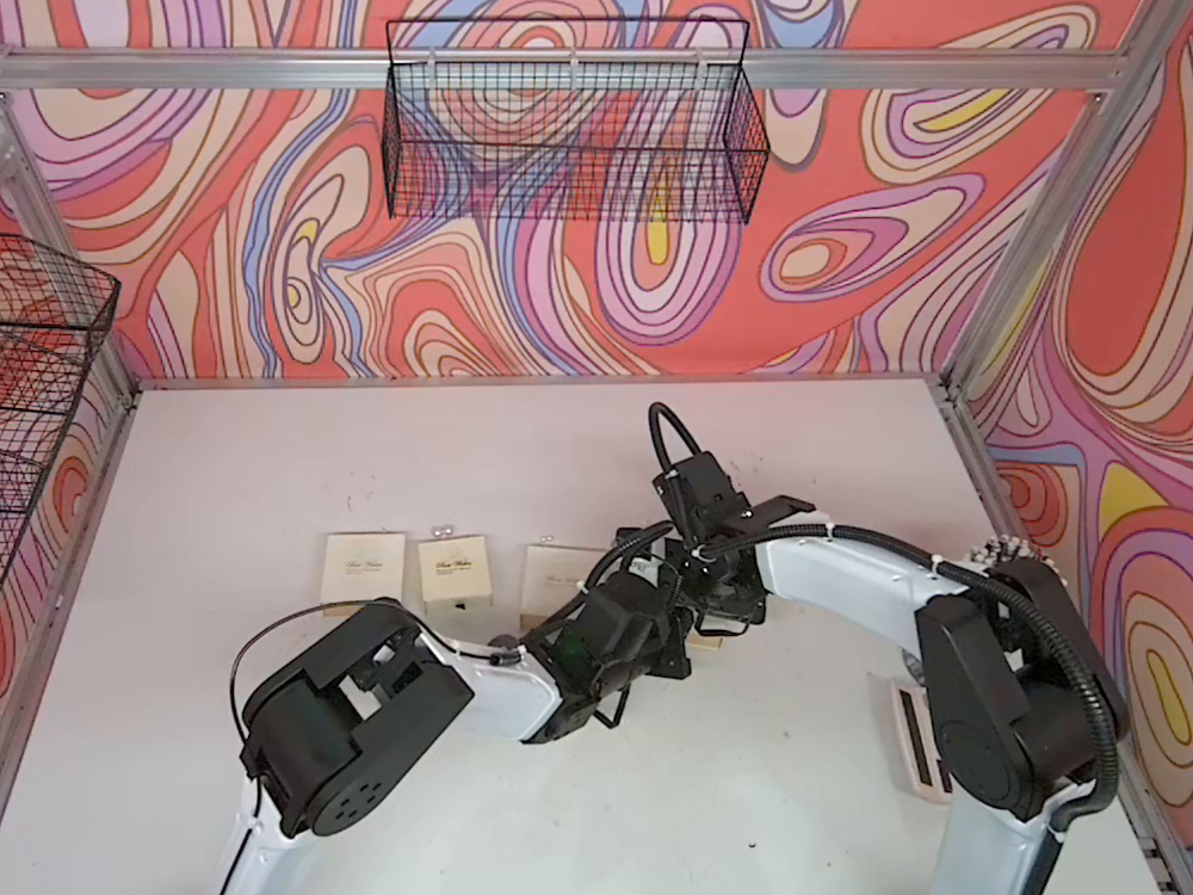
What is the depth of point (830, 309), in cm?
117.5
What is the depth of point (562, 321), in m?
1.19
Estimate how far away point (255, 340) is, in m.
1.20
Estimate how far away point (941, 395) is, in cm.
124.5
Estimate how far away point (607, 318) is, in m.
1.19
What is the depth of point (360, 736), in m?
0.53
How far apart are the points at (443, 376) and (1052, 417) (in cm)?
78.6
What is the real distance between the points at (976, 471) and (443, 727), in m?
0.91
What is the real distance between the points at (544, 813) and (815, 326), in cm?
74.5
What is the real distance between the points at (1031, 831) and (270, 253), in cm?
97.2
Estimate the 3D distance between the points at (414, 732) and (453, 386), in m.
0.78
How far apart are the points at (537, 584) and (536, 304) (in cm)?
39.5
